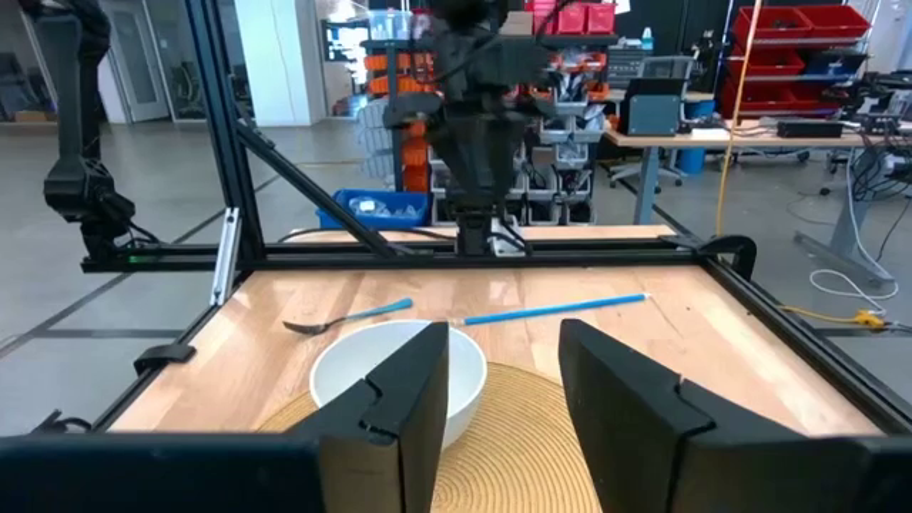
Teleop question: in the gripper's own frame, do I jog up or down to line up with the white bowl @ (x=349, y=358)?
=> down
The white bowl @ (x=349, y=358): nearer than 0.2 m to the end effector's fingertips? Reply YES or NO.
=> NO
